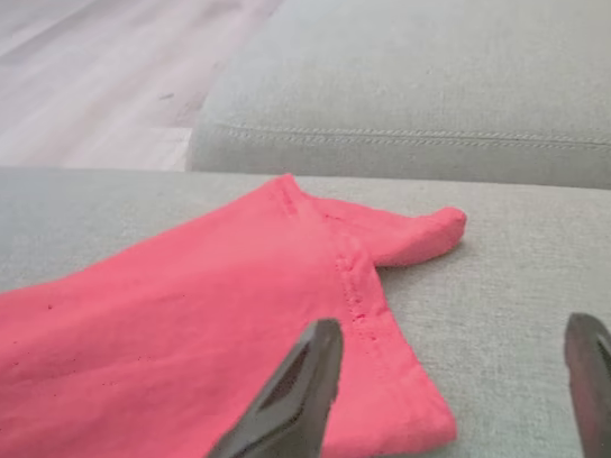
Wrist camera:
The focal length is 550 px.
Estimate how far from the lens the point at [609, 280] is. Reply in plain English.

0.8 feet or so.

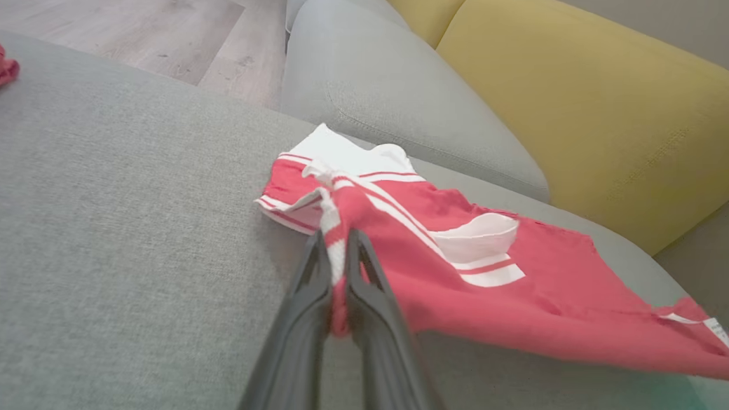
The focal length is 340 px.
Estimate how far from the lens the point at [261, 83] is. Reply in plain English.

4.3 feet or so.

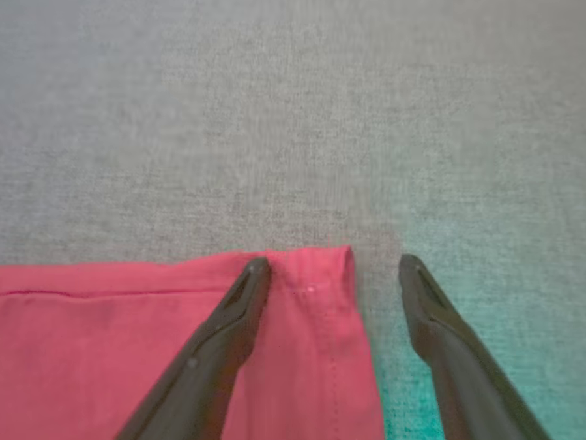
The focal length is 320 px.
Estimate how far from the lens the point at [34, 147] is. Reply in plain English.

0.5 feet or so.

